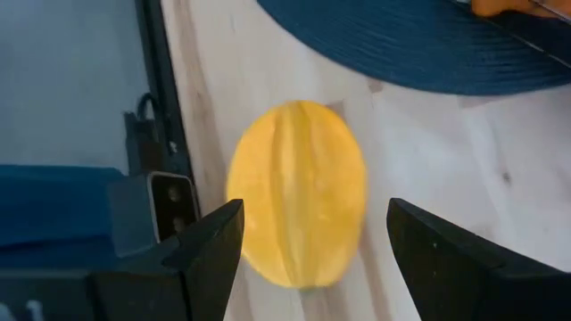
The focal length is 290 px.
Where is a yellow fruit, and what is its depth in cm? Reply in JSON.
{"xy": [297, 193], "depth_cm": 13.4}
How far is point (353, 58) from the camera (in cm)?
19.5
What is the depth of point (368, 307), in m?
0.180
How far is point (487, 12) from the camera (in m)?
0.179
